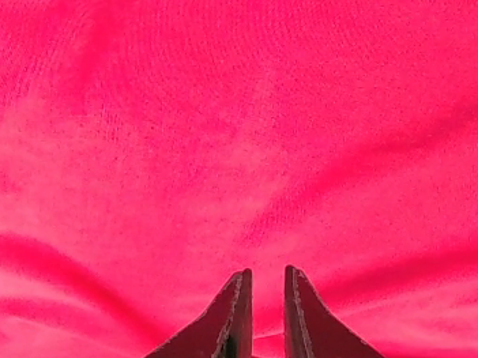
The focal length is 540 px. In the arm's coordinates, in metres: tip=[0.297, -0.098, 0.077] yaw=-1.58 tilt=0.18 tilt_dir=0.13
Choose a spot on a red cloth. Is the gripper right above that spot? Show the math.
Red cloth: pixel (420, 95)
Where the gripper would land: (271, 148)
Gap right in the image ≈ 0.051 m
Gap up in the image ≈ 0.023 m
Image right, in the arm's axes = (cos(yaw), sin(yaw)) = (cos(-1.58), sin(-1.58)) = (-0.009, -1.000)
Image up, in the arm's axes = (-sin(yaw), cos(yaw)) = (1.000, -0.009)
Move = gap right × image right + gap up × image up = 0.051 × (-0.009, -1.000) + 0.023 × (1.000, -0.009) = (0.023, -0.051) m
Goal = tip + move = (0.297, -0.098) + (0.023, -0.051) = (0.320, -0.149) m
Distance to move = √(0.023² + (-0.051)²) = 0.056 m
Lined up (within 0.02 m)? 0.056 ≥ 0.02, so no
